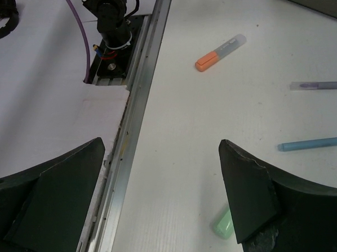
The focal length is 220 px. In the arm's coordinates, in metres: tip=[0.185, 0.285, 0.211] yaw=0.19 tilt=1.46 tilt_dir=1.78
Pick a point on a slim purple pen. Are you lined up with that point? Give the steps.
Slim purple pen: pixel (319, 85)
Spot straight below the gripper: (191, 204)
Error right in the picture ≈ 0.220 m
Error up in the picture ≈ 0.175 m
Picture right, in the arm's axes = (cos(yaw), sin(yaw)) = (cos(0.19), sin(0.19)) = (0.982, 0.189)
Picture up, in the arm's axes = (-sin(yaw), cos(yaw)) = (-0.189, 0.982)
Move = error right × picture right + error up × picture up = 0.220 × (0.982, 0.189) + 0.175 × (-0.189, 0.982) = (0.183, 0.213) m
New position = tip + move = (0.185, 0.285) + (0.183, 0.213) = (0.368, 0.498) m
Distance to move = √(0.183² + 0.213²) = 0.281 m
Lined up (within 0.02 m)? 0.281 ≥ 0.02, so no
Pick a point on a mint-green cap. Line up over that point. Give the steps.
Mint-green cap: pixel (222, 225)
Spot straight below the gripper: (191, 204)
Error right in the picture ≈ 0.040 m
Error up in the picture ≈ -0.029 m
Picture right, in the arm's axes = (cos(yaw), sin(yaw)) = (cos(0.19), sin(0.19)) = (0.982, 0.189)
Picture up, in the arm's axes = (-sin(yaw), cos(yaw)) = (-0.189, 0.982)
Move = error right × picture right + error up × picture up = 0.040 × (0.982, 0.189) + (-0.029) × (-0.189, 0.982) = (0.045, -0.021) m
New position = tip + move = (0.185, 0.285) + (0.045, -0.021) = (0.230, 0.264) m
Distance to move = √(0.045² + (-0.021)²) = 0.050 m
Lined up to begin with (within 0.02 m)? 0.050 ≥ 0.02, so no
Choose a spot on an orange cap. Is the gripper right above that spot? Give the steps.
Orange cap: pixel (207, 60)
Spot straight below the gripper: (191, 204)
Error right in the picture ≈ 0.046 m
Error up in the picture ≈ 0.258 m
Picture right, in the arm's axes = (cos(yaw), sin(yaw)) = (cos(0.19), sin(0.19)) = (0.982, 0.189)
Picture up, in the arm's axes = (-sin(yaw), cos(yaw)) = (-0.189, 0.982)
Move = error right × picture right + error up × picture up = 0.046 × (0.982, 0.189) + 0.258 × (-0.189, 0.982) = (-0.004, 0.262) m
New position = tip + move = (0.185, 0.285) + (-0.004, 0.262) = (0.181, 0.547) m
Distance to move = √((-0.004)² + 0.262²) = 0.262 m
Lined up (within 0.02 m)? 0.262 ≥ 0.02, so no
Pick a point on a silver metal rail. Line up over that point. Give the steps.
Silver metal rail: pixel (137, 108)
Spot straight below the gripper: (191, 204)
Error right in the picture ≈ -0.098 m
Error up in the picture ≈ 0.185 m
Picture right, in the arm's axes = (cos(yaw), sin(yaw)) = (cos(0.19), sin(0.19)) = (0.982, 0.189)
Picture up, in the arm's axes = (-sin(yaw), cos(yaw)) = (-0.189, 0.982)
Move = error right × picture right + error up × picture up = -0.098 × (0.982, 0.189) + 0.185 × (-0.189, 0.982) = (-0.131, 0.163) m
New position = tip + move = (0.185, 0.285) + (-0.131, 0.163) = (0.054, 0.448) m
Distance to move = √((-0.131)² + 0.163²) = 0.209 m
Lined up to begin with (within 0.02 m)? 0.209 ≥ 0.02, so no
